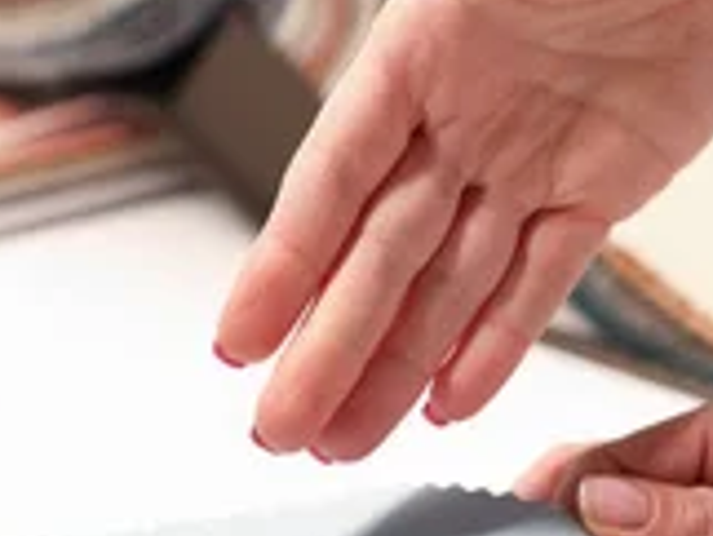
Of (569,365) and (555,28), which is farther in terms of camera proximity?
(569,365)

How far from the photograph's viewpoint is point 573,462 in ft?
2.10

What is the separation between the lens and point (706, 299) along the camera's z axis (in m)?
0.84

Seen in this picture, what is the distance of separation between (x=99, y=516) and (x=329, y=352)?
0.43ft

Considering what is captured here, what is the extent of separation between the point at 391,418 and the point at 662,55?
0.14 meters

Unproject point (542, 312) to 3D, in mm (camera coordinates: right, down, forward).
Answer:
(50, 12, 679)

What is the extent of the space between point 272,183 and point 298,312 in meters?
0.28

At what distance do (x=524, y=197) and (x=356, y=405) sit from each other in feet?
0.26

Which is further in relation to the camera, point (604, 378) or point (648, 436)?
point (604, 378)

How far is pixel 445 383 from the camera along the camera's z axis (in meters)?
0.67

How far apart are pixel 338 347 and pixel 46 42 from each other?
1.20 ft

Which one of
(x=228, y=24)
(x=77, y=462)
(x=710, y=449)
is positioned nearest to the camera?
(x=710, y=449)

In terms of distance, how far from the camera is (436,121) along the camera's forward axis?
0.68 metres

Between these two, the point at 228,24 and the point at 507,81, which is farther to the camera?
the point at 228,24

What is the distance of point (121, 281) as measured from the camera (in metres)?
0.89

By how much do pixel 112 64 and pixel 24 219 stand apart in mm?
81

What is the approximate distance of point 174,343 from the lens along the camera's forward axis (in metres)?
0.85

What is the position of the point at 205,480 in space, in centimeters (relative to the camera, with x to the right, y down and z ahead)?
(-5, 6, 76)

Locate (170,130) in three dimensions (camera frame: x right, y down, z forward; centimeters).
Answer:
(-7, -5, 98)

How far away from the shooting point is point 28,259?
0.90 metres

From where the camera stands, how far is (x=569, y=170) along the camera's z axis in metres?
0.69

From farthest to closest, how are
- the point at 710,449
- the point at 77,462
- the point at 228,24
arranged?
the point at 228,24 > the point at 77,462 > the point at 710,449

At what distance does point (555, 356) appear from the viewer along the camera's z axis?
33.2 inches
